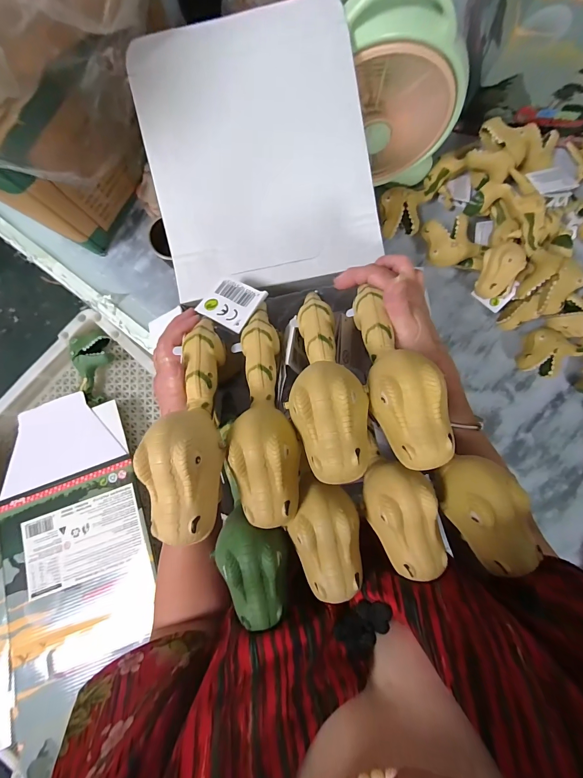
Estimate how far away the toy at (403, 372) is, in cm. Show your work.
Edge pixels: (380, 291), (413, 471)
Physical span ≈ 12.9 cm
Apparent span = √((413 - 380)² + (471 - 291)²) = 183 px
Focal length ≈ 340 px
Distance from the camera = focal length × physical span / apparent span = 340 × 12.9 / 183 = 24.0 cm
